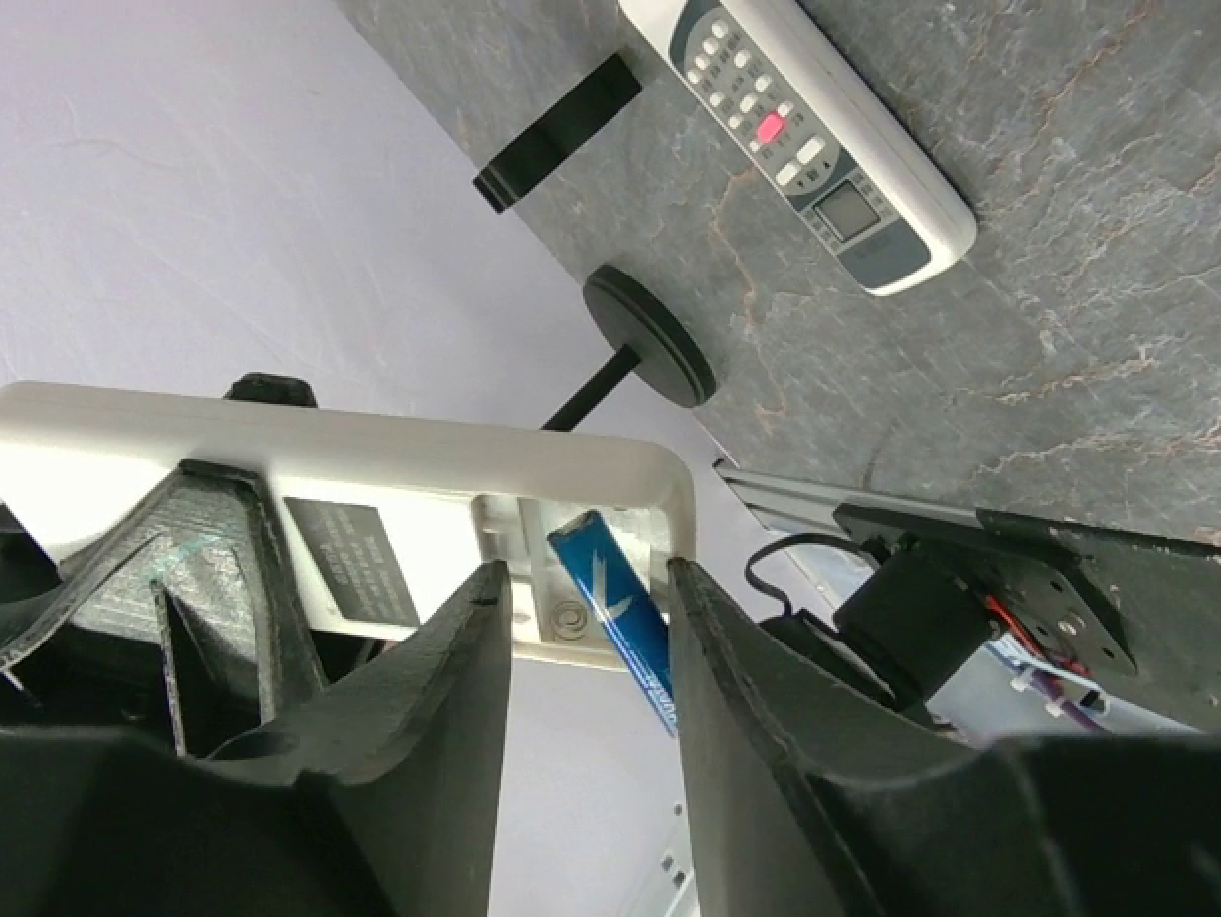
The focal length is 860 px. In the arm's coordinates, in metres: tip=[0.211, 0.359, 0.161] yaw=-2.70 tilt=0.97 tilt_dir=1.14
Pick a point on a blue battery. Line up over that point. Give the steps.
Blue battery: pixel (587, 548)
Spot straight below the gripper: (1179, 48)
Offset right in the image ~ -0.004 m
Offset up in the image ~ 0.013 m (measured in the arm's xy plane; from this camera angle, the point appears below the landing spot)
Image right, in the arm's axes = (cos(yaw), sin(yaw)) = (cos(-2.70), sin(-2.70)) = (-0.904, -0.427)
Image up, in the arm's axes = (-sin(yaw), cos(yaw)) = (0.427, -0.904)
Move = offset right * image right + offset up * image up = -0.004 * (-0.904, -0.427) + 0.013 * (0.427, -0.904) = (0.009, -0.010) m
New position = tip + move = (0.211, 0.359) + (0.009, -0.010) = (0.220, 0.349) m
Length of the move = sqrt(0.009**2 + (-0.010)**2) = 0.013 m
Already lined up (within 0.02 m)? 0.013 < 0.02, so yes
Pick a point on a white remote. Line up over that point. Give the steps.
White remote: pixel (752, 54)
Spot straight below the gripper: (1179, 48)
Offset right in the image ~ -0.080 m
Offset up in the image ~ -0.072 m
Image right, in the arm's axes = (cos(yaw), sin(yaw)) = (cos(-2.70), sin(-2.70)) = (-0.904, -0.427)
Image up, in the arm's axes = (-sin(yaw), cos(yaw)) = (0.427, -0.904)
Move = offset right * image right + offset up * image up = -0.080 * (-0.904, -0.427) + (-0.072) * (0.427, -0.904) = (0.042, 0.099) m
New position = tip + move = (0.211, 0.359) + (0.042, 0.099) = (0.253, 0.458) m
Length of the move = sqrt(0.042**2 + 0.099**2) = 0.108 m
Already lined up (within 0.02 m)? 0.108 >= 0.02, so no
